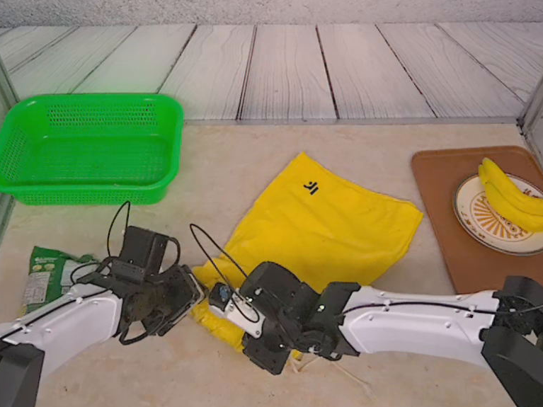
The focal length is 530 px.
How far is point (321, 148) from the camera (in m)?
1.186
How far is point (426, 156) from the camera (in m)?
1.180
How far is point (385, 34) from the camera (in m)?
1.100
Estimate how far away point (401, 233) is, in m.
0.997
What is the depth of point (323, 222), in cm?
103.6
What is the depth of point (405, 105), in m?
1.243
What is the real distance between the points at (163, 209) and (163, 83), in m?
0.288
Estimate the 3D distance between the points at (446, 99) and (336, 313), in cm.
76.8
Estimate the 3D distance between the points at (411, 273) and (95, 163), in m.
0.680
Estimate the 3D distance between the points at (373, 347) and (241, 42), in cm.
69.6
